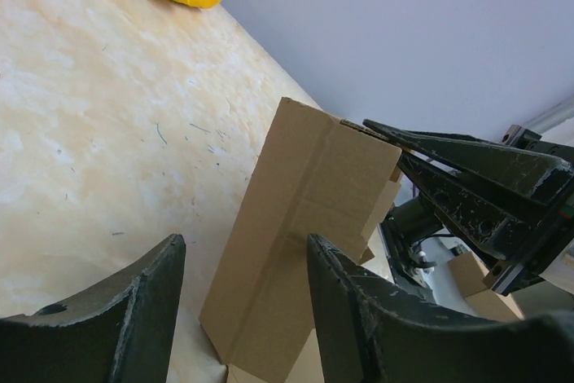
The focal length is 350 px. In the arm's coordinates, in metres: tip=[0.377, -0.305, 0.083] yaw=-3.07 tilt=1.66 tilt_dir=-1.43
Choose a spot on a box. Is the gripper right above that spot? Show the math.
Box: pixel (318, 185)
Spot straight below the gripper: (160, 306)
Error right in the picture ≈ 0.009 m
Error up in the picture ≈ 0.009 m
Picture right, in the arm's axes = (cos(yaw), sin(yaw)) = (cos(-3.07), sin(-3.07)) = (-0.997, -0.072)
Picture up, in the arm's axes = (-sin(yaw), cos(yaw)) = (0.072, -0.997)
Move = error right × picture right + error up × picture up = 0.009 × (-0.997, -0.072) + 0.009 × (0.072, -0.997) = (-0.008, -0.010) m
Goal = tip + move = (0.377, -0.305) + (-0.008, -0.010) = (0.369, -0.315) m
Length of the move = √((-0.008)² + (-0.010)²) = 0.013 m
Lined up (within 0.02 m)? 0.013 < 0.02, so yes
